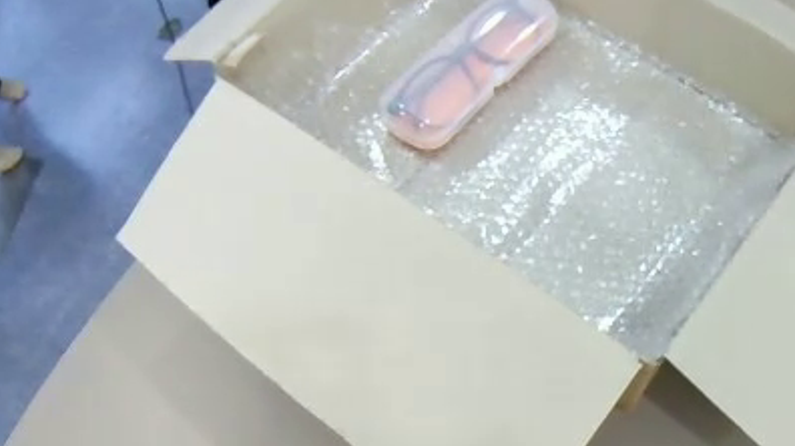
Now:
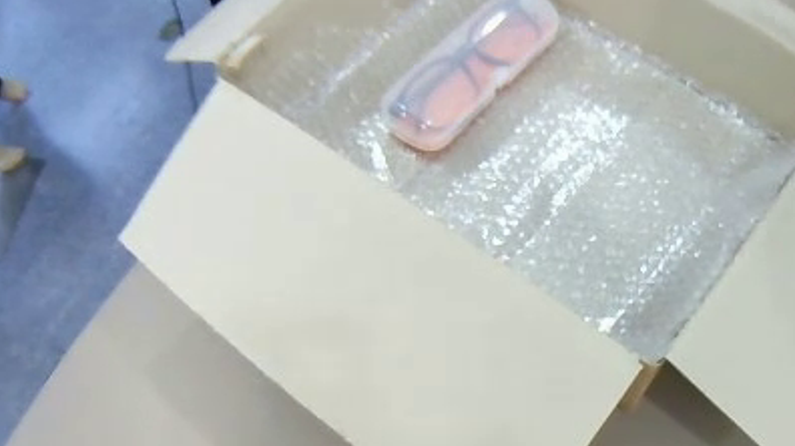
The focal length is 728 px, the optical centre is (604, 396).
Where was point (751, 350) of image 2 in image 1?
[750, 349]
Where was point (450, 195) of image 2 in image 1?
[449, 194]
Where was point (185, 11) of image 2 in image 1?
[180, 11]
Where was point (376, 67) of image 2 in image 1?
[375, 66]
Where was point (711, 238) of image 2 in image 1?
[710, 236]
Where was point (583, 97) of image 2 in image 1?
[582, 96]
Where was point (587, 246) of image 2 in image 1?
[586, 244]
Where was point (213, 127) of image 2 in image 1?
[212, 126]
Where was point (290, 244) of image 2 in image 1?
[288, 243]
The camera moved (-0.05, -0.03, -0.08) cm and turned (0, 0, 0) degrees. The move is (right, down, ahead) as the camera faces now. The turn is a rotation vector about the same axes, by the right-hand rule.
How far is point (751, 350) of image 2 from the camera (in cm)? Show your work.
Same point in image 1: (750, 349)
Lens distortion: small
Without the rotation = (750, 349) rotated by (0, 0, 0) degrees = (750, 349)
Disparity in x = 750 - 751 = -1 px, too small to triangulate
Depth ≈ 39.5 cm
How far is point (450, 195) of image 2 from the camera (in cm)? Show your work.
Same point in image 1: (449, 194)
Lens distortion: too large to triangulate
Depth ≈ 50.5 cm
